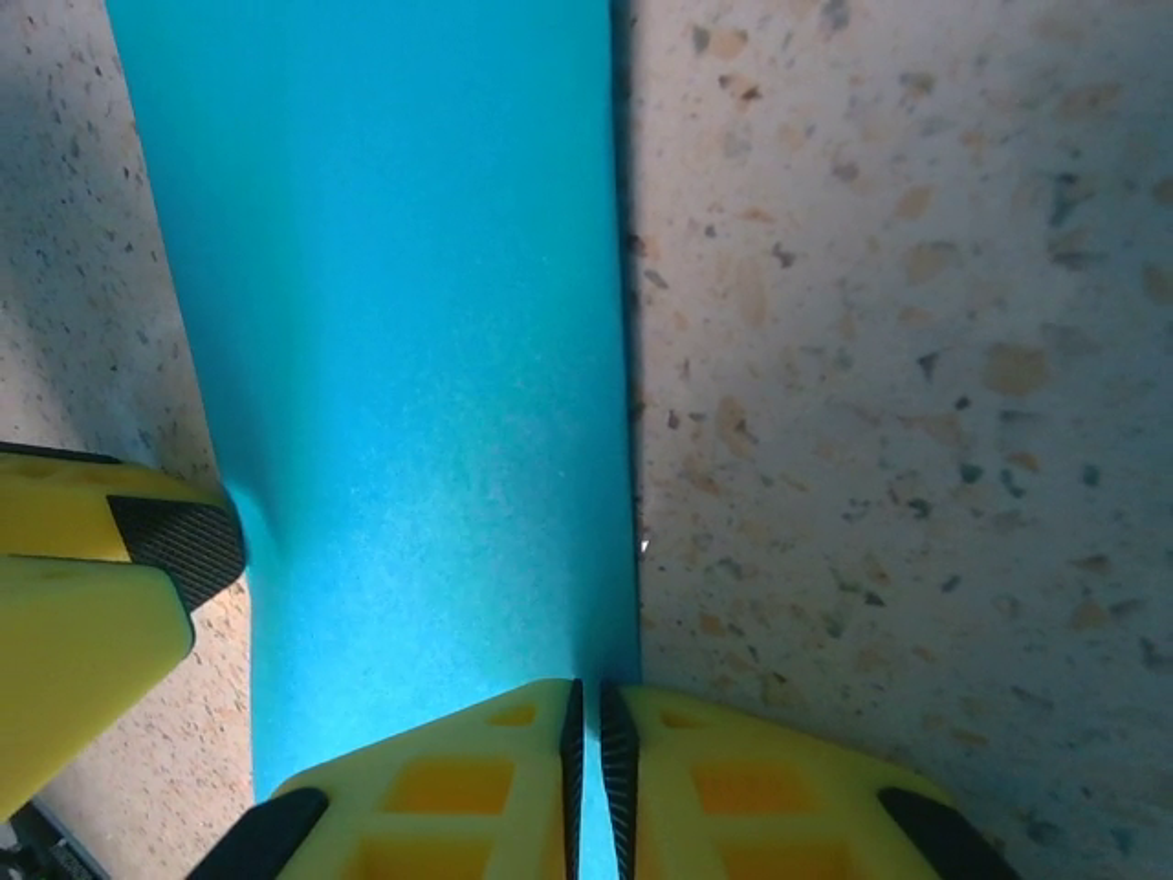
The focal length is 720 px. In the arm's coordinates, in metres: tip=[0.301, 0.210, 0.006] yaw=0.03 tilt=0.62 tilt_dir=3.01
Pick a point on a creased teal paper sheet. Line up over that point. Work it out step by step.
Creased teal paper sheet: at (385, 175)
Where the gripper would land: (599, 713)
Gap right in the image ≈ -0.030 m
Gap up in the image ≈ 0.066 m
Image right, in the arm's axes = (cos(yaw), sin(yaw)) = (cos(0.03), sin(0.03)) = (1.000, 0.030)
Image up, in the arm's axes = (-sin(yaw), cos(yaw)) = (-0.030, 1.000)
Move = gap right × image right + gap up × image up = -0.030 × (1.000, 0.030) + 0.066 × (-0.030, 1.000) = (-0.032, 0.065) m
Goal = tip + move = (0.301, 0.210) + (-0.032, 0.065) = (0.269, 0.275) m
Distance to move = √((-0.032)² + 0.065²) = 0.072 m
Lined up already (within 0.02 m)? 0.072 ≥ 0.02, so no
